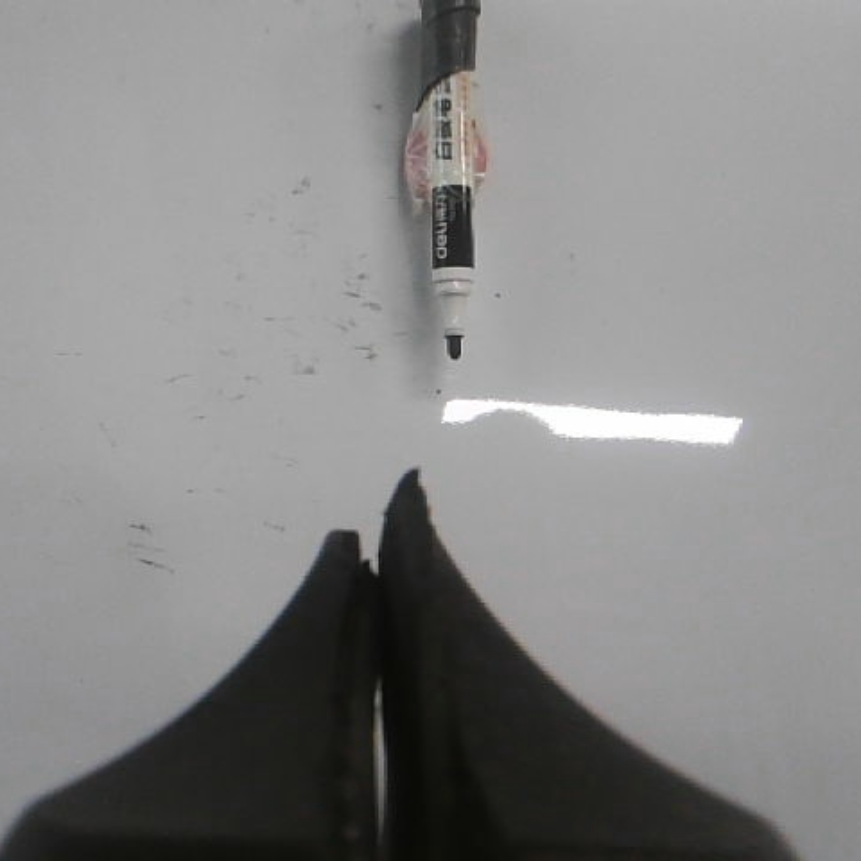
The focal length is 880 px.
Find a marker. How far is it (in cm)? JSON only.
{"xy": [445, 153], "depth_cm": 29.9}
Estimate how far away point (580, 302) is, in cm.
32.3
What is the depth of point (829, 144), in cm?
32.7
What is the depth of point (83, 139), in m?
0.323
